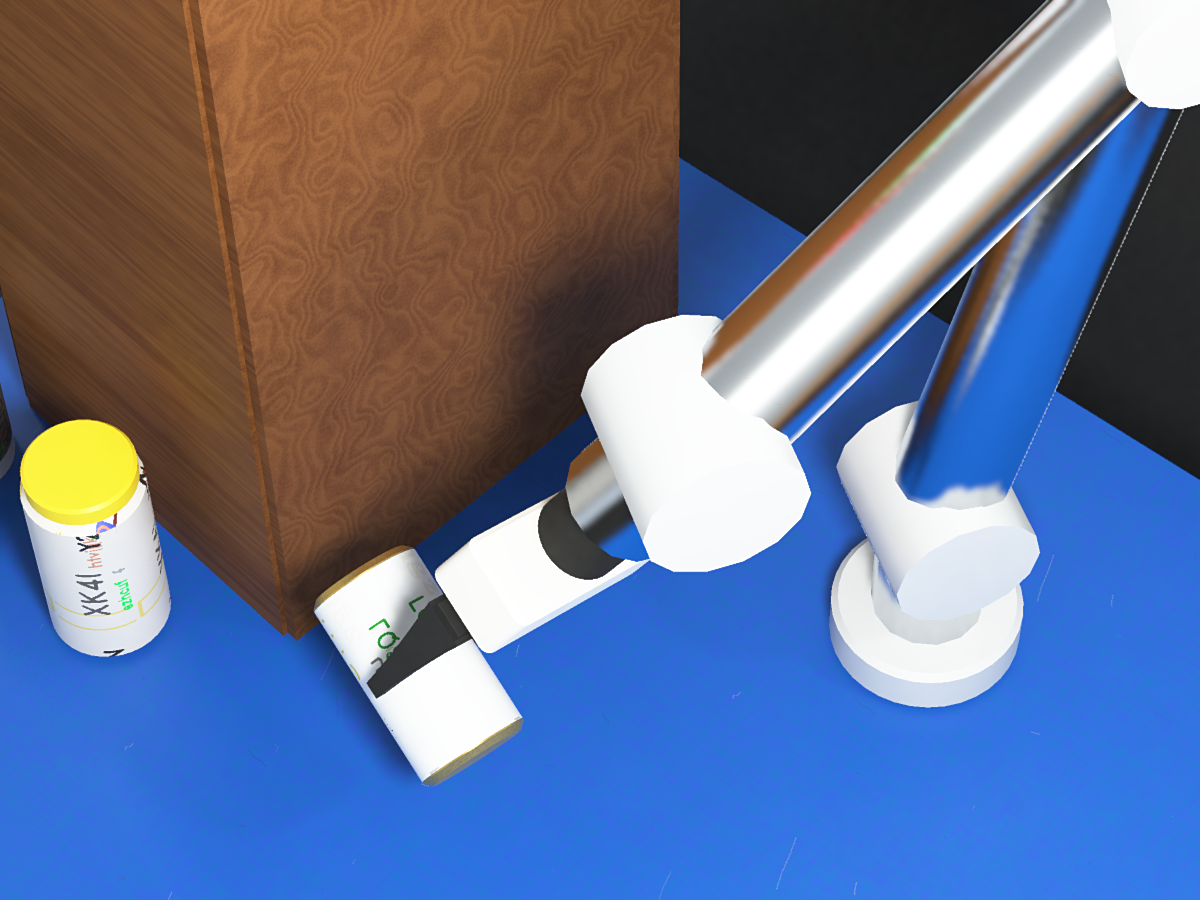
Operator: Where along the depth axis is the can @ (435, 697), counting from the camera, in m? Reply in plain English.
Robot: In camera coordinates, the can @ (435, 697) has a depth of 1.94 m.
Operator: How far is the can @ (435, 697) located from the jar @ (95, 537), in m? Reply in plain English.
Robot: The can @ (435, 697) and the jar @ (95, 537) are 0.23 m apart.
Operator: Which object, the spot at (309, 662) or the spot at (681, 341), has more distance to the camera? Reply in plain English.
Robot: Checking the spot at (309, 662) against the spot at (681, 341), the farther from the camera turns out to be the spot at (309, 662).
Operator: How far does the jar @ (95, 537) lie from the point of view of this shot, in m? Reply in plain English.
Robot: The estimated depth of the jar @ (95, 537) from the camera is 2.01 m.
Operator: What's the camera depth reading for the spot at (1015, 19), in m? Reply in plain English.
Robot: The spot at (1015, 19) has a depth from the camera of 2.36 m.
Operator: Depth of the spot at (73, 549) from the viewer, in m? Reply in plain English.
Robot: The spot at (73, 549) lies at roughly 2.02 m from the camera.
